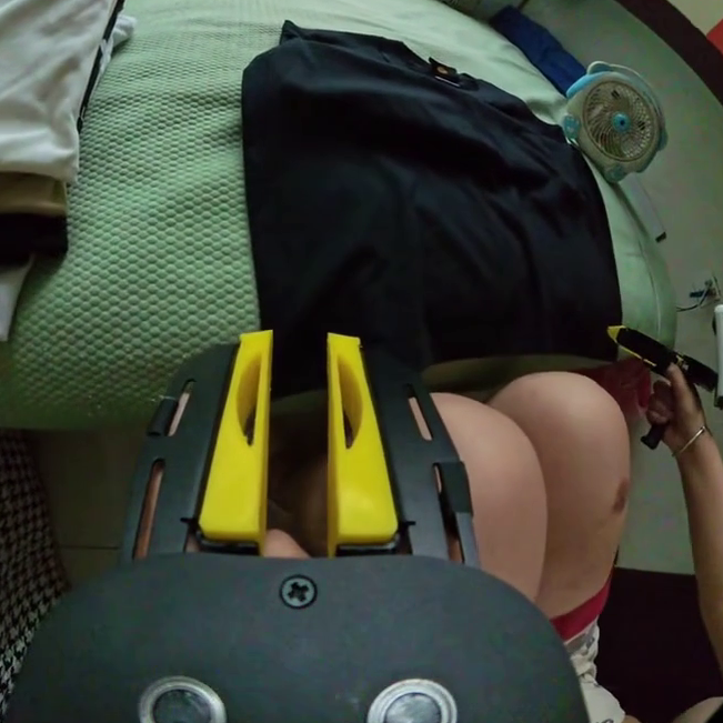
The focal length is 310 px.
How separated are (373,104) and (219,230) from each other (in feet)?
0.881

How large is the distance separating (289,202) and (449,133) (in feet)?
0.937

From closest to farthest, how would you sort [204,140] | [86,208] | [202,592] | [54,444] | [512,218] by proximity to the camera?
[202,592], [86,208], [204,140], [512,218], [54,444]

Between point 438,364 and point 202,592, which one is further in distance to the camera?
point 438,364

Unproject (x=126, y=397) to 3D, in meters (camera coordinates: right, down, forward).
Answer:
(-0.214, 0.034, 0.233)

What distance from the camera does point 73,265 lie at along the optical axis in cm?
19.1

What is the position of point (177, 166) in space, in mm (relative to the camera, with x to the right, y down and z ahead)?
(-180, -202, 244)

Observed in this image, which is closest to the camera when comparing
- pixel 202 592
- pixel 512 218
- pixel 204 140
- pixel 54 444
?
pixel 202 592

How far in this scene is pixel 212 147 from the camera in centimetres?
26.6

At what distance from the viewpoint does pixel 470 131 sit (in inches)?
16.01

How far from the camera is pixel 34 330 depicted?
173mm

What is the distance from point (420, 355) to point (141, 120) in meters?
0.409

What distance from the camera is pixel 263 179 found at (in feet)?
0.909

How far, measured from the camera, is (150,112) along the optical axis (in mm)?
227

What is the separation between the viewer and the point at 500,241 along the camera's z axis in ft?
1.310

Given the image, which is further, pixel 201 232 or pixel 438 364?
pixel 438 364

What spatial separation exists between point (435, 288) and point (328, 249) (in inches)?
5.06

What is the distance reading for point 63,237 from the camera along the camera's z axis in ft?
0.592

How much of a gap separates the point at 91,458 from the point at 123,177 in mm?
742

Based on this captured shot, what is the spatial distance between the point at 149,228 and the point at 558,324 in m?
0.546

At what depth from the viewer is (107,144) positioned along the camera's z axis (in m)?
0.206

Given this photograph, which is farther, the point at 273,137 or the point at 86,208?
the point at 273,137

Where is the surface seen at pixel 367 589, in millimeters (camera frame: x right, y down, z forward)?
(3, 43, 50)
